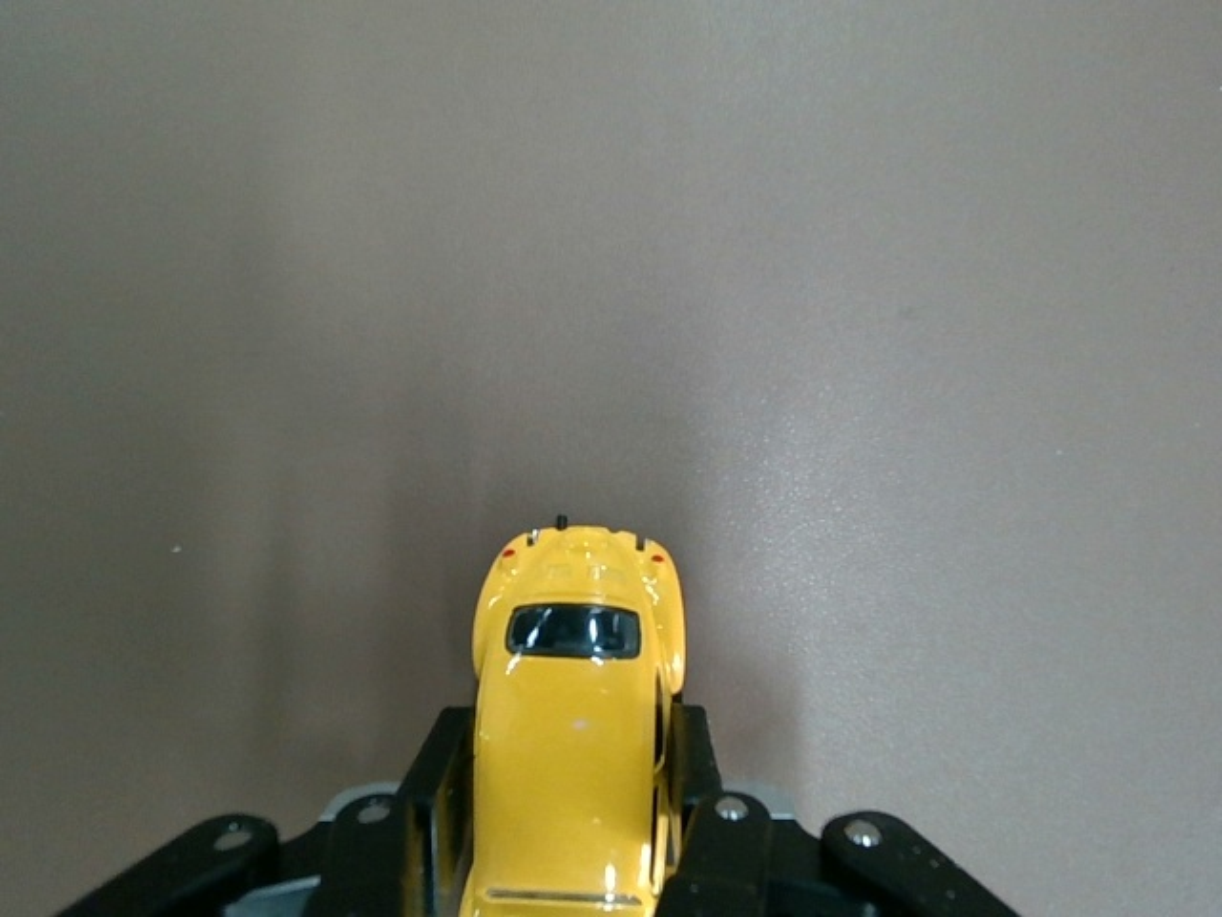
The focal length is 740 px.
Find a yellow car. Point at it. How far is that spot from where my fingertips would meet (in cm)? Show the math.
Where the fingertips would meet: at (570, 746), depth ≈ 16.4 cm
Yellow car: at (579, 650), depth ≈ 13.7 cm
Forward = object depth − fingertip depth = 13.7 − 16.4 = -2.7 cm
Right of the fingertips ≈ 0.3 cm
Down from the fingertips ≈ -2.8 cm
Straight-line distance = √(forward² + right² + down²) = √((-2.7)² + 0.3² + (-2.8)²) = 3.9 cm
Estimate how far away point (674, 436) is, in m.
0.18
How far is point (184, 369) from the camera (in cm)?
18.3
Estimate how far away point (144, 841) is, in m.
0.17
